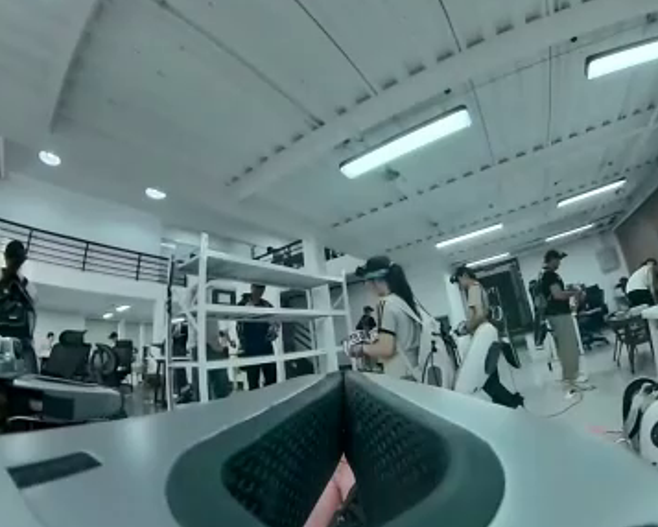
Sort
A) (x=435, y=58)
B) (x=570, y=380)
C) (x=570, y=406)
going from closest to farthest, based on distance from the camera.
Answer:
(x=435, y=58) → (x=570, y=406) → (x=570, y=380)

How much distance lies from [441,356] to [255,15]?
7.368ft

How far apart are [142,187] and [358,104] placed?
2.608 m

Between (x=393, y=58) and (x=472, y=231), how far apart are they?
358.5 centimetres

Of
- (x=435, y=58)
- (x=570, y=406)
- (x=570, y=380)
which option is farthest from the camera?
(x=570, y=380)

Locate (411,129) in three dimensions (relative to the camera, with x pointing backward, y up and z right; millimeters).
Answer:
(-2004, 1060, 653)

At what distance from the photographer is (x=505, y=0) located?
3.823 feet

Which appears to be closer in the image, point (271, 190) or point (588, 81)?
point (588, 81)

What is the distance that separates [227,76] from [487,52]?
1.917 m

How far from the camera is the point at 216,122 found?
7.127 feet

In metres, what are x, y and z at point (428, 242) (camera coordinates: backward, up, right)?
(-5.308, 0.408, 1.976)

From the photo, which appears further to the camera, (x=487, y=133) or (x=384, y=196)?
(x=384, y=196)

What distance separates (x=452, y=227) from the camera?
501.5 centimetres

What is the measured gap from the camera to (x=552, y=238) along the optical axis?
4.288m

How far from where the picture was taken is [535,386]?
2.881 metres

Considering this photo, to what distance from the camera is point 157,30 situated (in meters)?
1.291

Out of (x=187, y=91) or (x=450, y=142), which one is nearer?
(x=187, y=91)

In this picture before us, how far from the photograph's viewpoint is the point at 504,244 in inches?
189.83

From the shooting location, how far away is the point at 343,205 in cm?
390.2

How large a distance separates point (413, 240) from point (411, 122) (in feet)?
11.174

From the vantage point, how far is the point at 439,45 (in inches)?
61.75

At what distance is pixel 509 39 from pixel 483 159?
1.739m

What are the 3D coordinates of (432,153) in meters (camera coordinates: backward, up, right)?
(-2.853, 1.227, 1.153)
